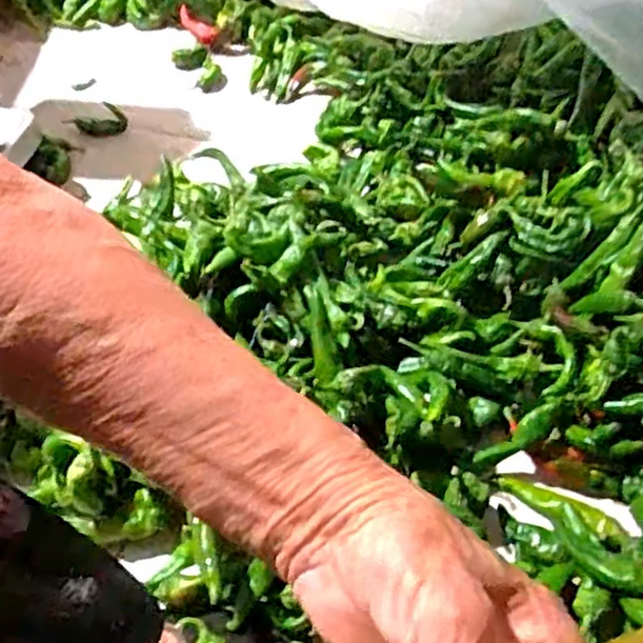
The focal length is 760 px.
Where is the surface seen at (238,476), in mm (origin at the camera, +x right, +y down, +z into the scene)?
(-30, 56, 273)

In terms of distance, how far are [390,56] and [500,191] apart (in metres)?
0.269

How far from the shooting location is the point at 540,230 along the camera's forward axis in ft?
2.249

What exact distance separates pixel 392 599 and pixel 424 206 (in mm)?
600

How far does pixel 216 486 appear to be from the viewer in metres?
0.277

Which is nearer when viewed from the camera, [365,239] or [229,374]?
[229,374]

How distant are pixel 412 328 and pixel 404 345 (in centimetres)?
2.0

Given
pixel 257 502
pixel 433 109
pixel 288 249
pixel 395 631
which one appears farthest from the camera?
pixel 433 109

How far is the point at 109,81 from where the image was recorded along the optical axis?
1.122m

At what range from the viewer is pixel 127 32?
1.173m

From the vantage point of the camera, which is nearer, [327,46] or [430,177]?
[430,177]

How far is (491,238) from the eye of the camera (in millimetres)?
709

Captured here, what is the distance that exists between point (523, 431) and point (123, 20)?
3.006 feet

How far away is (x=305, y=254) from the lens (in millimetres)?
684

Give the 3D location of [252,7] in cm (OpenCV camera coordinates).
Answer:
(-9.6, -43.9, 109.2)

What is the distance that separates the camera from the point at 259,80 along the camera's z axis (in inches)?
41.59

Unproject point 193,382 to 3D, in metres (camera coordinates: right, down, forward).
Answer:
(-0.046, 0.022, 0.277)

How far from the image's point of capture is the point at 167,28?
1148 mm

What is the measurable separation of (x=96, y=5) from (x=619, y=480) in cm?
103.6

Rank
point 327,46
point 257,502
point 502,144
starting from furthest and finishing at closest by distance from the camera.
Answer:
point 327,46
point 502,144
point 257,502

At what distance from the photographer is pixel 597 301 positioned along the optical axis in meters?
0.631

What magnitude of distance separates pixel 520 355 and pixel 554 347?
0.032 metres

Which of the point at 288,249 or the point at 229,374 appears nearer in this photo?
the point at 229,374
